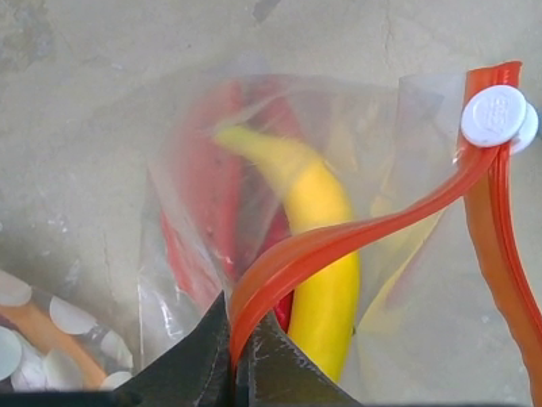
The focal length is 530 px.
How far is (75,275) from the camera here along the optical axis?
0.363 metres

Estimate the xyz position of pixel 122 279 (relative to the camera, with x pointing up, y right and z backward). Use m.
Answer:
(-0.052, -0.103, -0.364)

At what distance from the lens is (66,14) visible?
15.09 inches

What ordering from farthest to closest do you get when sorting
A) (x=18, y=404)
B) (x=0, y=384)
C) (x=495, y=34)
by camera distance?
(x=495, y=34)
(x=0, y=384)
(x=18, y=404)

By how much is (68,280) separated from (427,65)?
301 mm

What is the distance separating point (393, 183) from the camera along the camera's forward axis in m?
0.365

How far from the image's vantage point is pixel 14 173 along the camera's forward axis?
1.210 ft

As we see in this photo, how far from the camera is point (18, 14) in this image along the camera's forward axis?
38.2 centimetres

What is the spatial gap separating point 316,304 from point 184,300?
0.102 m

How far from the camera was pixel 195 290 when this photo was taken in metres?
0.341

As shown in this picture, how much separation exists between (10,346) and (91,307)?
9.0cm

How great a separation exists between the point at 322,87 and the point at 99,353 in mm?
234

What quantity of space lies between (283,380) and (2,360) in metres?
0.237

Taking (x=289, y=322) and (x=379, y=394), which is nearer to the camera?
(x=289, y=322)

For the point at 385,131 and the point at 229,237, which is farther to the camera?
the point at 385,131

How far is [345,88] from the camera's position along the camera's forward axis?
0.383m

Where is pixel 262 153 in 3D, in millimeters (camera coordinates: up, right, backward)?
(32, -5, -343)

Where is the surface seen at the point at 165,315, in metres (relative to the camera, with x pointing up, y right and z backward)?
(-0.076, -0.071, -0.354)

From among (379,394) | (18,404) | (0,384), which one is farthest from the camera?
(379,394)

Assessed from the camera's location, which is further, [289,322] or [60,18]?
[60,18]

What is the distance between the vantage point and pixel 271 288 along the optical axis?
122 mm

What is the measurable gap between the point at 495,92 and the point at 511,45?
0.313 m

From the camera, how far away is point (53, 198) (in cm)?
36.8
